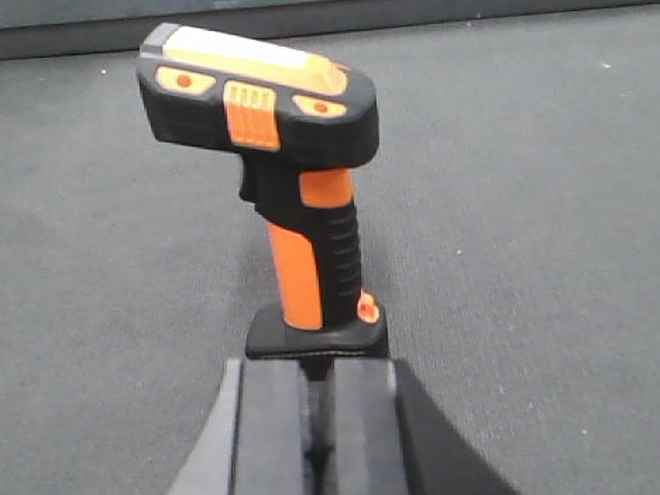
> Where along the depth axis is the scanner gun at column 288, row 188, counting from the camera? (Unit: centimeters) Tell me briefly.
Depth: 32.7 centimeters.
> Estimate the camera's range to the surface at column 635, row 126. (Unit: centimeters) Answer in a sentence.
The surface at column 635, row 126 sits about 58.9 centimeters away.
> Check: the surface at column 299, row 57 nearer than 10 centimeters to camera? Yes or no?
no
